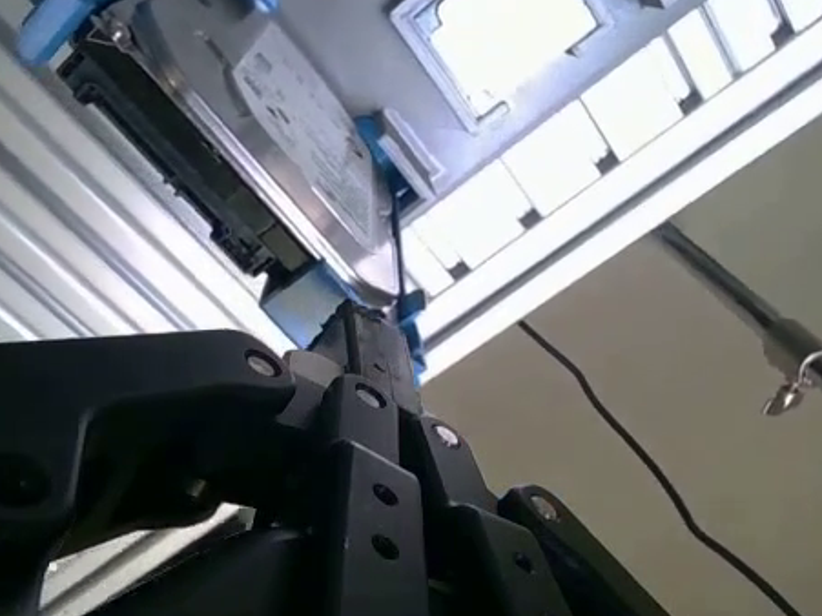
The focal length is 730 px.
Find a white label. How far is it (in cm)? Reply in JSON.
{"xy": [287, 93], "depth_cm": 21.5}
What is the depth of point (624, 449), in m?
1.427
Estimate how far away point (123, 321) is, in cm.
35.1
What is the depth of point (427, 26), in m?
0.268
